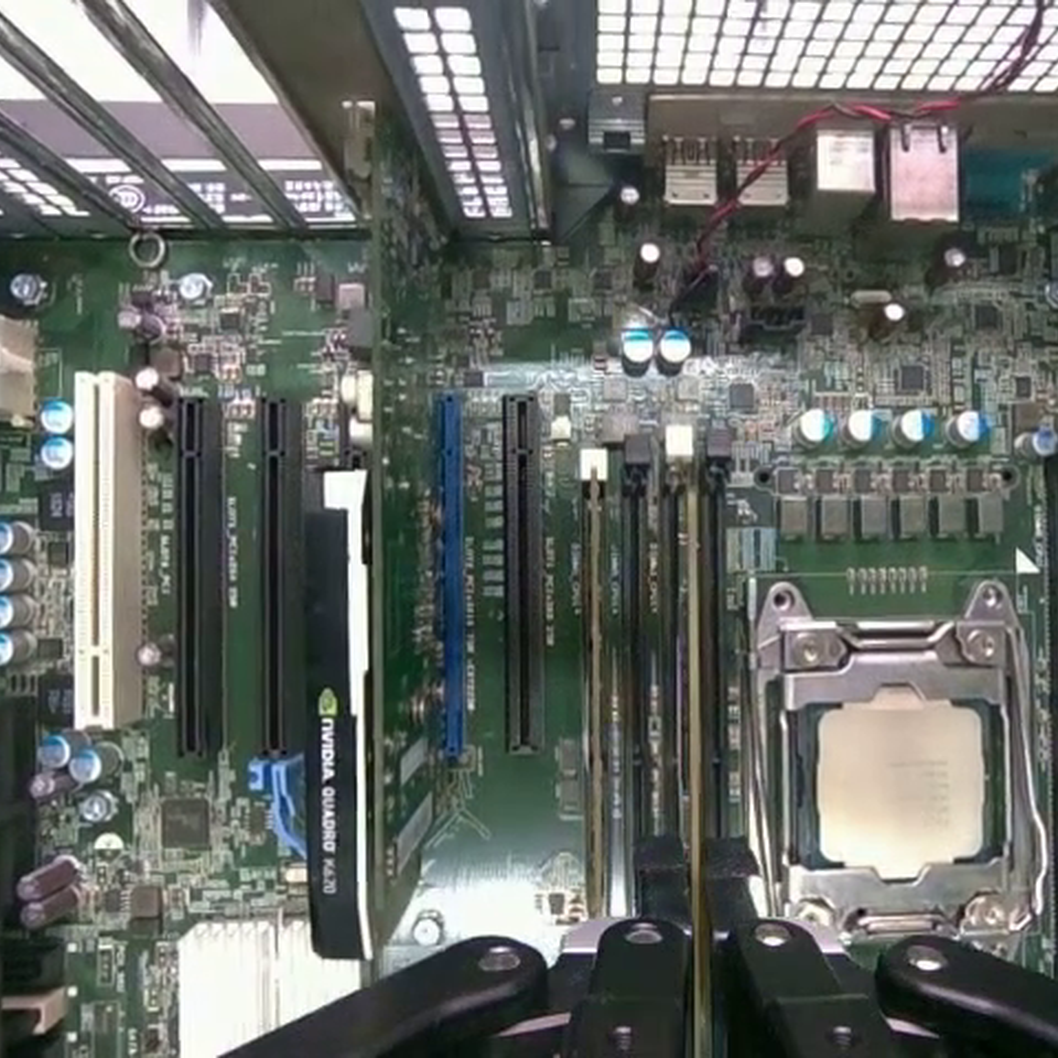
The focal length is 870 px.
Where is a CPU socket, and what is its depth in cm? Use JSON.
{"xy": [895, 821], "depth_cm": 22.3}
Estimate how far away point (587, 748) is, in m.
0.216
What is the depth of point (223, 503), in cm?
22.3
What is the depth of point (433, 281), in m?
0.203
